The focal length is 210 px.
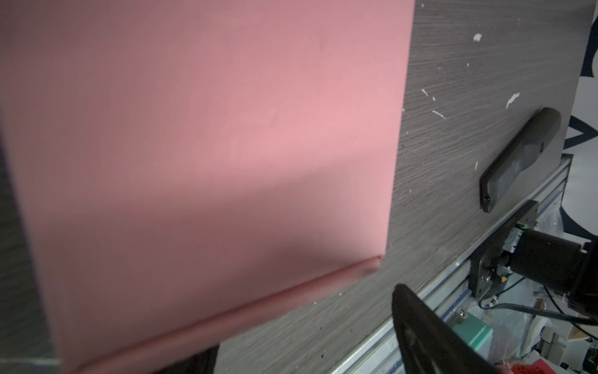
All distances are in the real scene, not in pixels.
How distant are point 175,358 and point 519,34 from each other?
1.150 feet

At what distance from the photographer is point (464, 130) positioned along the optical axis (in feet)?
0.640

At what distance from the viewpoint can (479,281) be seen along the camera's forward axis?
267 mm

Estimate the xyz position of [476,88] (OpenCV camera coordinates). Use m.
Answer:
(0.155, -0.077, 0.191)

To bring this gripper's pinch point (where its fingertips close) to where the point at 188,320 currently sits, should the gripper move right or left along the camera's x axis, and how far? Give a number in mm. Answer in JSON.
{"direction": "left", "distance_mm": 32}

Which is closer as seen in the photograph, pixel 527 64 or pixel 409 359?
pixel 409 359

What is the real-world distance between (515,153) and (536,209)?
0.589 feet

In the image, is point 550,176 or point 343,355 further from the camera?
point 550,176

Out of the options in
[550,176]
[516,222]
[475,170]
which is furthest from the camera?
[550,176]

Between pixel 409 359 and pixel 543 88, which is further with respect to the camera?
pixel 543 88

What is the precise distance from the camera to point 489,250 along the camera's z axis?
26.7 centimetres

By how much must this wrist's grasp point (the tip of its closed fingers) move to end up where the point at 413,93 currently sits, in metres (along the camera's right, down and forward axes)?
(0.076, -0.107, 0.054)

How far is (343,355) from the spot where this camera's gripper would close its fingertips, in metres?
0.114

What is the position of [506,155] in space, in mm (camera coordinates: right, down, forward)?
(235, -26, 246)

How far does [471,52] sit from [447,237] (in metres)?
0.163

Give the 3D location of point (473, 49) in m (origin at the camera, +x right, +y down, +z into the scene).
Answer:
(0.141, -0.102, 0.176)

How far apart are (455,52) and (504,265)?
28.7 cm

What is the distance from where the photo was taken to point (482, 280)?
26.8 centimetres

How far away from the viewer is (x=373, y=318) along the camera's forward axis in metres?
0.180

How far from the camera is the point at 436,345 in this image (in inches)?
2.51

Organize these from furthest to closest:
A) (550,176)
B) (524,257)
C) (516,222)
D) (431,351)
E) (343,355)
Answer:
(550,176) > (516,222) > (524,257) > (343,355) > (431,351)

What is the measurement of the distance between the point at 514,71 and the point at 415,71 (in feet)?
0.574

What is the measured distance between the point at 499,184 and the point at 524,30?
0.500 feet

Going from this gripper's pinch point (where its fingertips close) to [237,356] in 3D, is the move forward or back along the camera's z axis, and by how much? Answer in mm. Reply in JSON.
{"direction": "forward", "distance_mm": 22}

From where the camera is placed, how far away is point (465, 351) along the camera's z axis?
6.0 centimetres

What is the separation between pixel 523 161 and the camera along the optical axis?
0.849ft

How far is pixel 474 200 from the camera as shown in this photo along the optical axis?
0.236 metres
